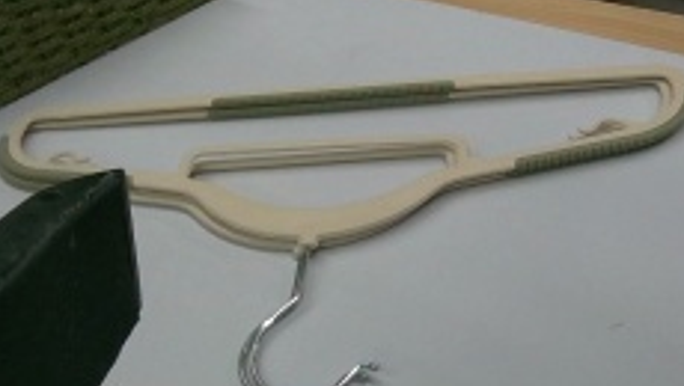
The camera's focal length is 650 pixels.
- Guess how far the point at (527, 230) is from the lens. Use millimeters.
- It's 296 millimeters away.
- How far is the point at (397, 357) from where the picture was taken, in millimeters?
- That's 256 millimeters.
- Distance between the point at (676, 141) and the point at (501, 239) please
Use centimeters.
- roughly 11.9 centimeters
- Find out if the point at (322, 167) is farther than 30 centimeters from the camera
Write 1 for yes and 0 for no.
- 1
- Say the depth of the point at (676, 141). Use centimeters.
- Looks like 32.8 centimeters.
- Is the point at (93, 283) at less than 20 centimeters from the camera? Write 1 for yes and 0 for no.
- 1
